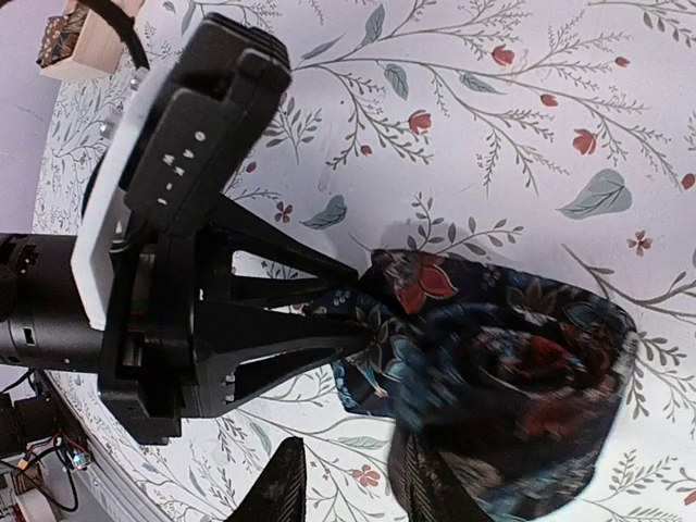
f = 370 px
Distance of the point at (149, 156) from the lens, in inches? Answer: 2.7 inches
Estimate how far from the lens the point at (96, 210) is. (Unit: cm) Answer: 7.7 centimetres
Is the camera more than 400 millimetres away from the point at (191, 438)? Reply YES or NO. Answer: NO
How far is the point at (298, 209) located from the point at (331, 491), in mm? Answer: 165 millimetres
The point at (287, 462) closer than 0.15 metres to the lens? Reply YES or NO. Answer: YES
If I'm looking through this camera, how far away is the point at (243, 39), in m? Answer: 0.065 metres
